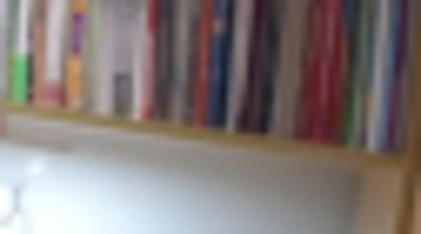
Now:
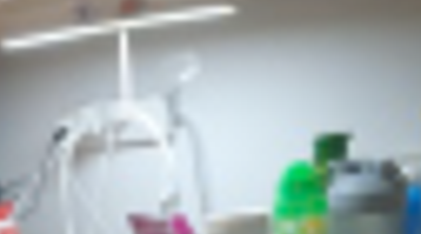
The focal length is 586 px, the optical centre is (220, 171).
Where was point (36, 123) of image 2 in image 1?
out of view
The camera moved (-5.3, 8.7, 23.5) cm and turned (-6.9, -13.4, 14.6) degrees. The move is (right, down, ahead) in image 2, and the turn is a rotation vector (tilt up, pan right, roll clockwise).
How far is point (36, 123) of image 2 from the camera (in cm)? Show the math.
In image 1: out of view, so can't triangulate
Depth ≈ 104.1 cm
